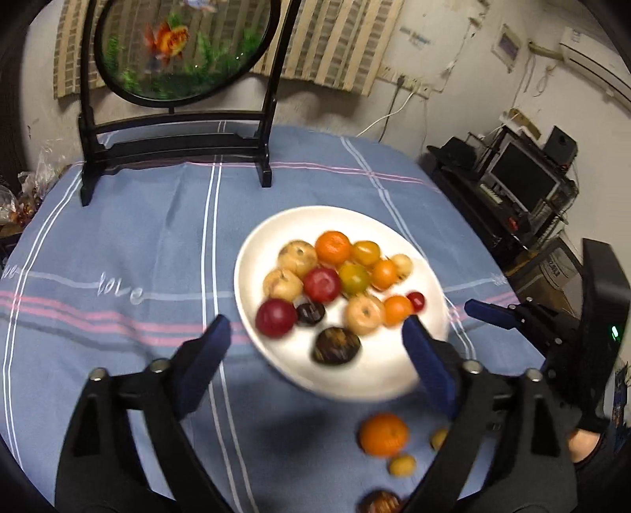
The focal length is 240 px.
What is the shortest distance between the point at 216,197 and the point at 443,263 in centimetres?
38.1

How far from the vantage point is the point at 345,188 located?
1.414ft

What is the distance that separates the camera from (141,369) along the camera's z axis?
15.5cm

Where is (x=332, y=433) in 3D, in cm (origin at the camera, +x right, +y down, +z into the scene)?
(1.6, 16.8, 17.6)

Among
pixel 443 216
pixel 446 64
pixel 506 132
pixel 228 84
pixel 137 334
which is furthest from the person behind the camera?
pixel 506 132

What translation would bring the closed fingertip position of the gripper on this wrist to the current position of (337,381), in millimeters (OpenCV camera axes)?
(21, 86, 70)

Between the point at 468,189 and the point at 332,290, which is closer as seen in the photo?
the point at 332,290

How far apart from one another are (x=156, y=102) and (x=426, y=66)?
3.981 ft

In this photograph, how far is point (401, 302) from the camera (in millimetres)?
251

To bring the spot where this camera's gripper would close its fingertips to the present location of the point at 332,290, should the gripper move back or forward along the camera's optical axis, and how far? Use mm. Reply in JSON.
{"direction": "forward", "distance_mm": 109}

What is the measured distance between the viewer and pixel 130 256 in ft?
0.766

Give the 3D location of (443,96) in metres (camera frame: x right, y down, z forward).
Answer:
(0.703, -0.845, 0.994)

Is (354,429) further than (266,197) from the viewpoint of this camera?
No

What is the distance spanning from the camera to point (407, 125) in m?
1.099

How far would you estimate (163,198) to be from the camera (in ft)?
1.005

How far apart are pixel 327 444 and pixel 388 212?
366mm

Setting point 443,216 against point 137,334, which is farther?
point 443,216

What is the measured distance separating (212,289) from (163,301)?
0.188 ft

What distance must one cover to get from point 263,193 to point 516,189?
4.693 feet

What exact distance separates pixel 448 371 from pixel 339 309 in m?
0.201

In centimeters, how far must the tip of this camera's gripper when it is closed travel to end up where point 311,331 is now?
12.1

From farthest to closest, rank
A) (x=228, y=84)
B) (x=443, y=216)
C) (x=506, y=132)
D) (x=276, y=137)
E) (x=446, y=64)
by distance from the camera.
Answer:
(x=506, y=132) > (x=446, y=64) > (x=276, y=137) > (x=443, y=216) > (x=228, y=84)

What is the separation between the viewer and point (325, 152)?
1.672ft

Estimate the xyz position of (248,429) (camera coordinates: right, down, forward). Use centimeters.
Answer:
(-5.8, 15.6, 16.3)

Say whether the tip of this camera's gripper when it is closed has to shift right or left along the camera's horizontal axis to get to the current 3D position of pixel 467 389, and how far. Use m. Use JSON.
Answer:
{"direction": "right", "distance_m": 0.051}

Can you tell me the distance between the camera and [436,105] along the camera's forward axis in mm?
1031

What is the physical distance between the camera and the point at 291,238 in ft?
1.004
